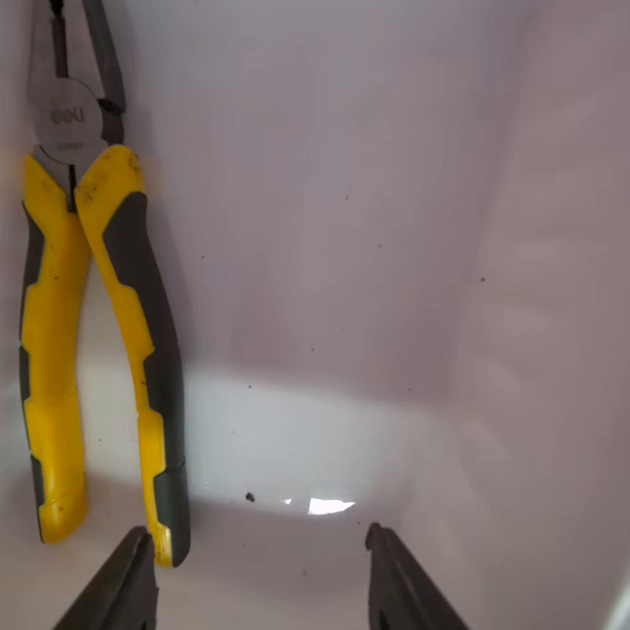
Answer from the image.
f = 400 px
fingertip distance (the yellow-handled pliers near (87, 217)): 0.09 m
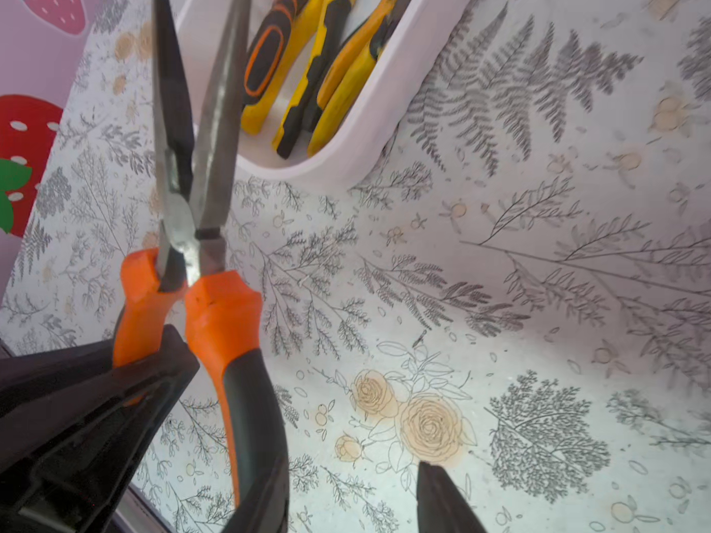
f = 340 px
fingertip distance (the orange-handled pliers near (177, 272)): 0.08 m
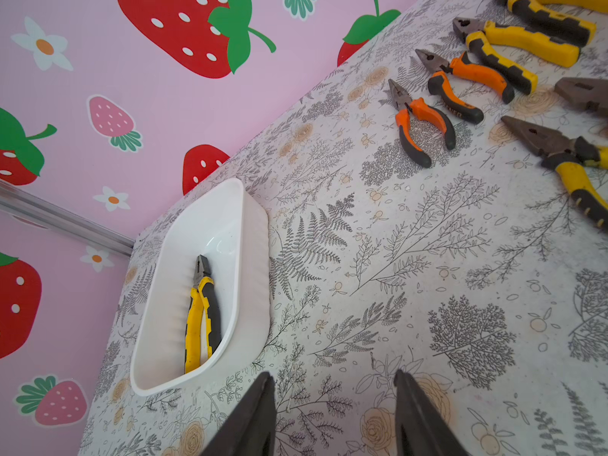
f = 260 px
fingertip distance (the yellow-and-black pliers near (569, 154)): 0.24 m
